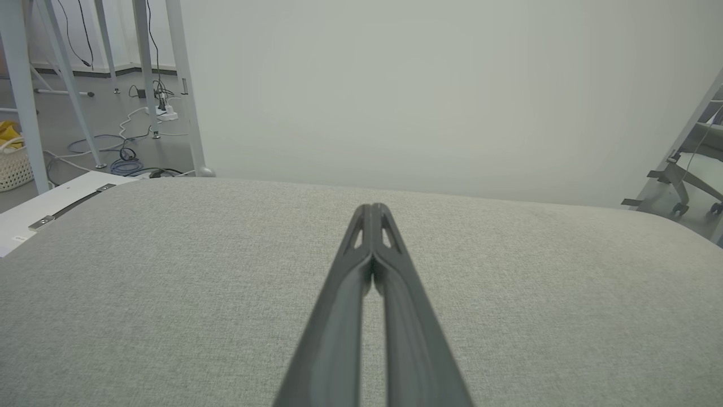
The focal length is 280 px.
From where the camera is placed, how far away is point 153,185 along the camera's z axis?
0.418 meters

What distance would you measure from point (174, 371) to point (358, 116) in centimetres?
54.8

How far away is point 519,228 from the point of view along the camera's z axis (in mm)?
401

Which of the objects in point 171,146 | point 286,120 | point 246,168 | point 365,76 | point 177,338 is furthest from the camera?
point 171,146

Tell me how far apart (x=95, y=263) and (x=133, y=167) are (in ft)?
3.769

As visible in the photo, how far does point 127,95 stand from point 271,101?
7.304 feet

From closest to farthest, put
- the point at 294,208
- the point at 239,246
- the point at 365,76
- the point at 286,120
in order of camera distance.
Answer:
the point at 239,246, the point at 294,208, the point at 365,76, the point at 286,120

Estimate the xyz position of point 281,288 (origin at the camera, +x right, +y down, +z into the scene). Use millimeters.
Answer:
(-76, 90, 261)

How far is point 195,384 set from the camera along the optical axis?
18.8cm

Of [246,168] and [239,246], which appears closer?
[239,246]

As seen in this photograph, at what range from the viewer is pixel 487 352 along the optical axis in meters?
0.228

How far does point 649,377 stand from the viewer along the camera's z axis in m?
0.222

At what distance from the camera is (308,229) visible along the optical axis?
0.340 m

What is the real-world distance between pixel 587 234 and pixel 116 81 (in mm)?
3388

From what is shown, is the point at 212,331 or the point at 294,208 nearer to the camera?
the point at 212,331

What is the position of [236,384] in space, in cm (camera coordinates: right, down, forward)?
(-8.9, 13.6, 19.1)

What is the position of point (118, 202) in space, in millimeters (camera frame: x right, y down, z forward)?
(-335, 11, 367)

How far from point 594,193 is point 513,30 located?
1.672ft

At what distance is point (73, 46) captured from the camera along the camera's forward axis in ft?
7.140

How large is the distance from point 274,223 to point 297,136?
1.169ft

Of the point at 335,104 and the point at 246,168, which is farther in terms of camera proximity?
the point at 246,168

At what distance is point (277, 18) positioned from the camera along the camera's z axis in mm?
525

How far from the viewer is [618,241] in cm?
41.0
